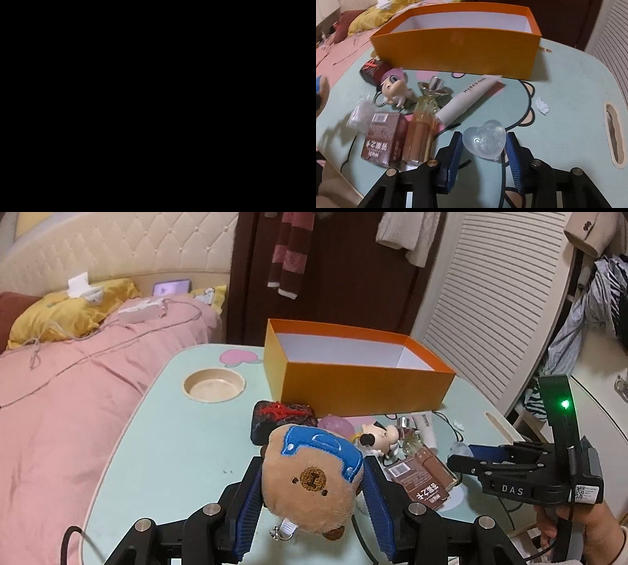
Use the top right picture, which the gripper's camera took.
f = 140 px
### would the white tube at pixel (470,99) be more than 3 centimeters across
no

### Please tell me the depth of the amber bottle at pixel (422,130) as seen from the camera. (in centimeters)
approximately 11.8 centimeters

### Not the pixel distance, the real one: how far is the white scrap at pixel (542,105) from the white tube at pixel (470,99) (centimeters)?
approximately 8.1 centimeters

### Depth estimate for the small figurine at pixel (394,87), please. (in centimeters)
approximately 13.1 centimeters

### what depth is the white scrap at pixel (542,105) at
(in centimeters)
approximately 15.1 centimeters

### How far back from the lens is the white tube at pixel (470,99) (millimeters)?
approximately 143 millimeters

